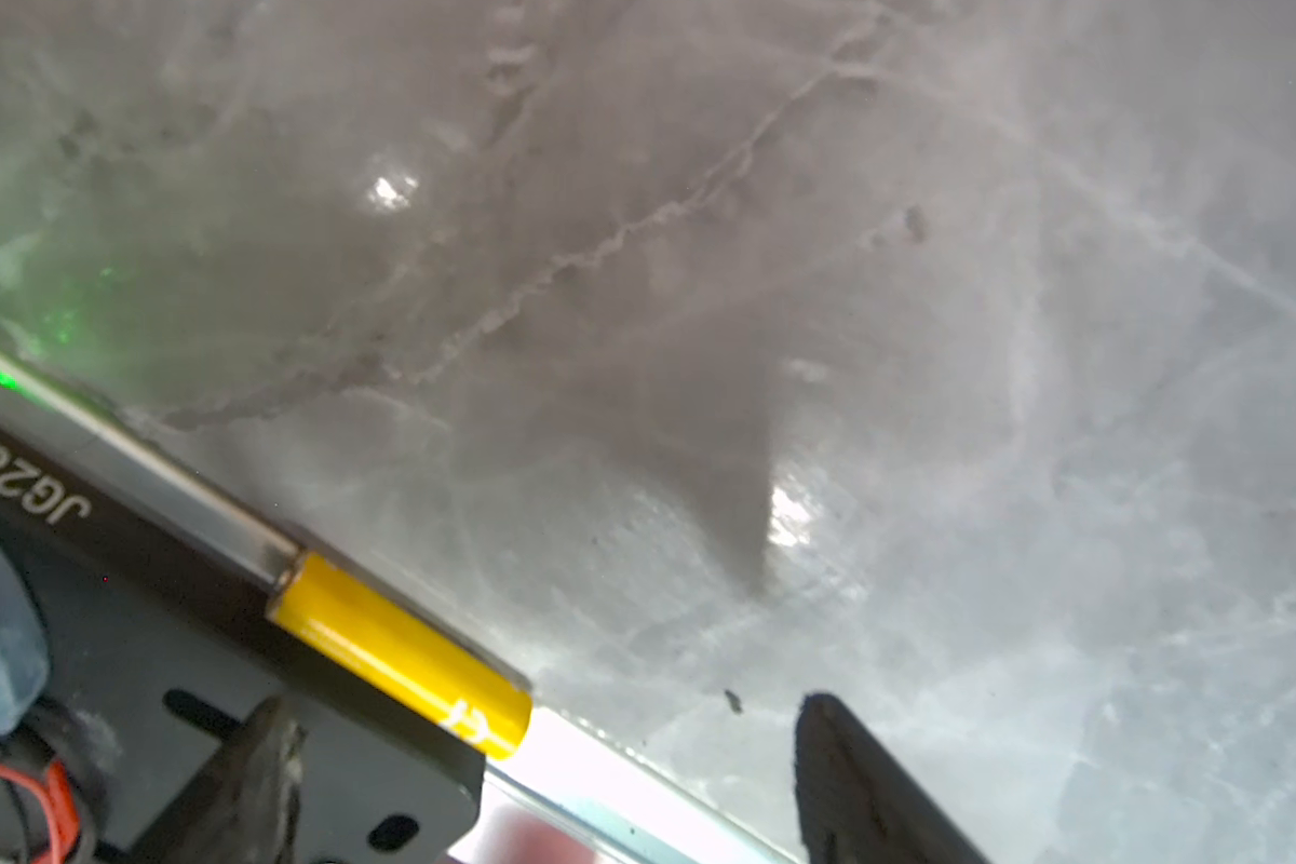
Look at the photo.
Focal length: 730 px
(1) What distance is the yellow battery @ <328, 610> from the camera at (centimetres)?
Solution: The camera is 10.4 cm from the yellow battery @ <328, 610>.
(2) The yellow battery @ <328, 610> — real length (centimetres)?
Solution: I'd put the yellow battery @ <328, 610> at 4.4 cm.
